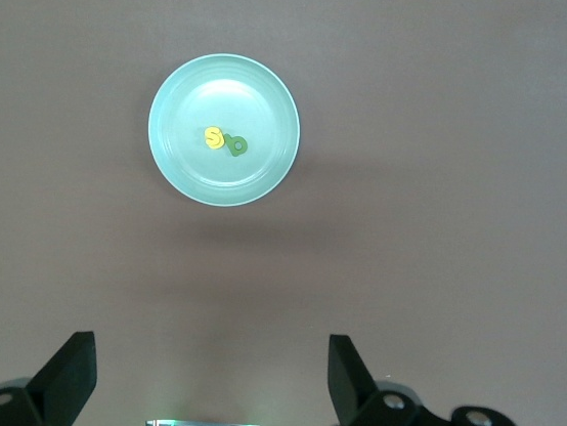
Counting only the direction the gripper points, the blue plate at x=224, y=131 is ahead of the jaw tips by 392 mm.
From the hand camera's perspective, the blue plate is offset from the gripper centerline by 109 mm up.
